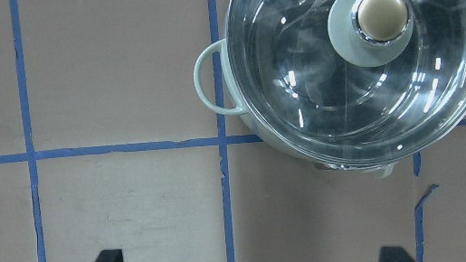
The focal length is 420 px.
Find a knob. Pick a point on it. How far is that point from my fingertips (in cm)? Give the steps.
Where the fingertips would meet: at (250, 259), depth ≈ 15.9 cm
Knob: at (379, 15), depth ≈ 31.4 cm
Forward = object depth - fingertip depth = 31.4 - 15.9 = 15.5 cm
Right of the fingertips ≈ 10.7 cm
Down from the fingertips ≈ -14.3 cm
Straight-line distance = sqrt(forward^2 + right^2 + down^2) = sqrt(15.5^2 + 10.7^2 + (-14.3)^2) = 23.6 cm
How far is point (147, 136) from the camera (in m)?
0.520
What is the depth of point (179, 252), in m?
0.531
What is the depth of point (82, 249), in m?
0.532
